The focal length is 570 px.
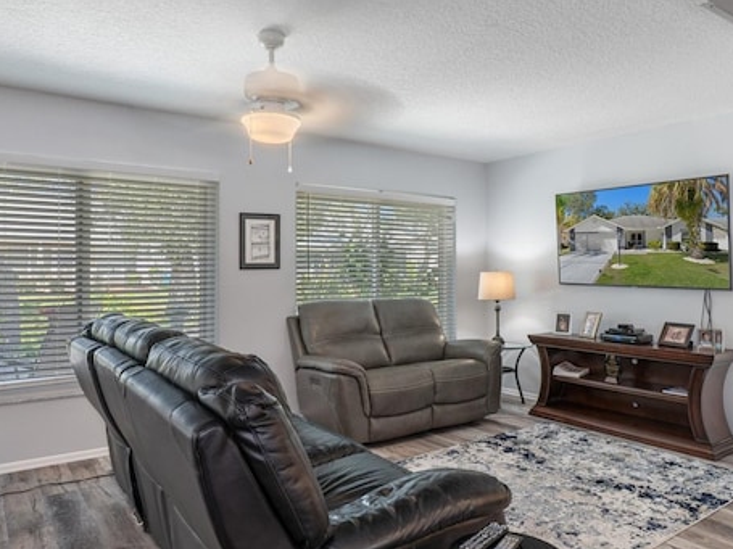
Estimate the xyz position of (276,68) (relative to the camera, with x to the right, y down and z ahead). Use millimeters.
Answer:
(-484, -1111, 3093)

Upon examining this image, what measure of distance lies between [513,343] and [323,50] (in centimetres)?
369

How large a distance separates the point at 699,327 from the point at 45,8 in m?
4.56

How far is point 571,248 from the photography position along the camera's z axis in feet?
16.7

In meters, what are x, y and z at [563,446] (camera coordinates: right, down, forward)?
(1.38, 1.21, 3.98)

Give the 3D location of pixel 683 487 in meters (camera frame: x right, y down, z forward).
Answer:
(1.82, 1.22, 3.23)

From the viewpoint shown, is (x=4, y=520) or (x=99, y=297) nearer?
(x=4, y=520)

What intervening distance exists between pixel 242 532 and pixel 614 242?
422cm

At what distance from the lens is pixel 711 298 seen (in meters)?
4.20

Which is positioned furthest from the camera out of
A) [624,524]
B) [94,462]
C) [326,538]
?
[94,462]

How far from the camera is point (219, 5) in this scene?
8.16ft

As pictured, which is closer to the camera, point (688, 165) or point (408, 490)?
point (408, 490)

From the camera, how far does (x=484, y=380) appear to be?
15.2 feet

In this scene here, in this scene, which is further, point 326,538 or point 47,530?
point 47,530

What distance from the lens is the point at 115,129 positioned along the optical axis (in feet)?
13.0

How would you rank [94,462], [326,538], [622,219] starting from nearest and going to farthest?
[326,538]
[94,462]
[622,219]

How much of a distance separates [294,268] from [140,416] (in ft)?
9.88

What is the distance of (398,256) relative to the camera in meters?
5.48

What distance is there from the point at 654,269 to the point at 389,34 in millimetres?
2970

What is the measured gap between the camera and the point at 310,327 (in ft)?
15.1

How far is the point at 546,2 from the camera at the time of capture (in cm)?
245

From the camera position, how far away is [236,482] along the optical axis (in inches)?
54.4

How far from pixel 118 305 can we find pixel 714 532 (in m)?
3.78
